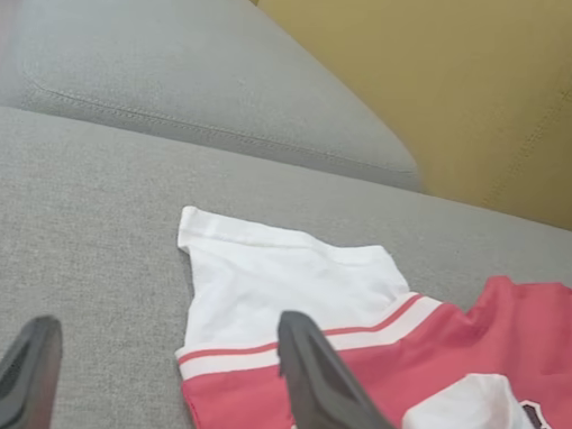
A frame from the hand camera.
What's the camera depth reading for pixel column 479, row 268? 0.430 metres
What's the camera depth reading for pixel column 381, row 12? 1.065 metres
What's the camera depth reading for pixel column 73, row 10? 0.780 metres
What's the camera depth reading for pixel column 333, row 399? 0.083 metres
